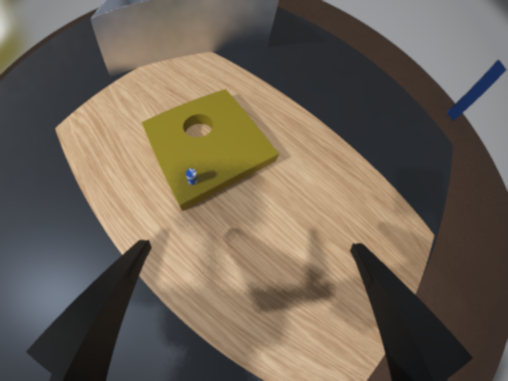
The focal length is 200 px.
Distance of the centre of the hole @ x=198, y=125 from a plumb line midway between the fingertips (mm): 108
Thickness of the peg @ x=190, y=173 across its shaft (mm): 7
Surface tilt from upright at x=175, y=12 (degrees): 0
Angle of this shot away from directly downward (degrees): 24
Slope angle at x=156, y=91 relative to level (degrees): 0
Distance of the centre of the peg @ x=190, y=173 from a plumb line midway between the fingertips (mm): 62
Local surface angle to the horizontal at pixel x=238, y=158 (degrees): 0
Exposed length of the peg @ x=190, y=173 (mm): 12
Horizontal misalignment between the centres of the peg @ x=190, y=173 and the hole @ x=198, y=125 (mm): 51
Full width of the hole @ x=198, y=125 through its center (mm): 25
